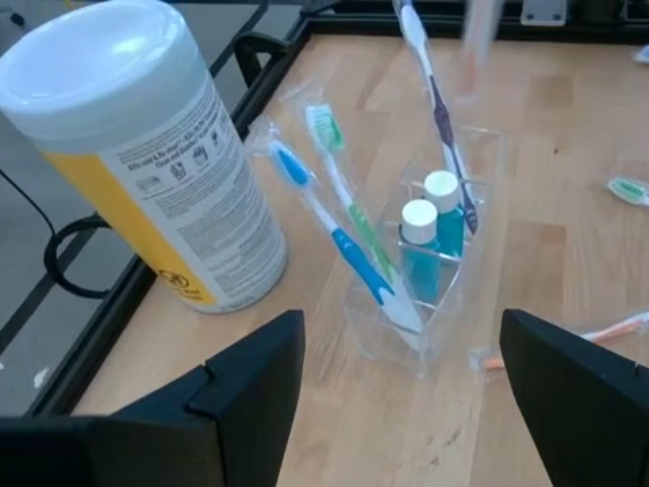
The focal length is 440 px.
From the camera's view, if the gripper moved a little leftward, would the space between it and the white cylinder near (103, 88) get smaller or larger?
Smaller.
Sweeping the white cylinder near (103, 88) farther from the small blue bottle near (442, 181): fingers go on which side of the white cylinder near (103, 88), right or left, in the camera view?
Right.
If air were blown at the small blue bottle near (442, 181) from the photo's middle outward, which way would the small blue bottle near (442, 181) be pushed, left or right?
Right.
